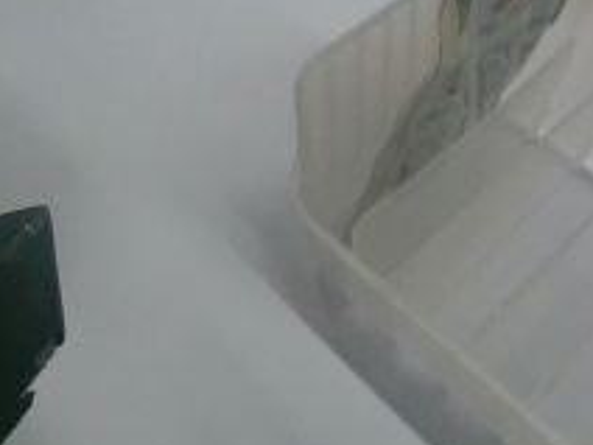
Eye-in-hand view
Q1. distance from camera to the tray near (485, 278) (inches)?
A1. about 10.1 inches

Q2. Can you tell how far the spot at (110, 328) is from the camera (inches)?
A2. about 9.8 inches

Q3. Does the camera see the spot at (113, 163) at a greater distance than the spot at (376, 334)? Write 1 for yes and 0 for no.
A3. 1

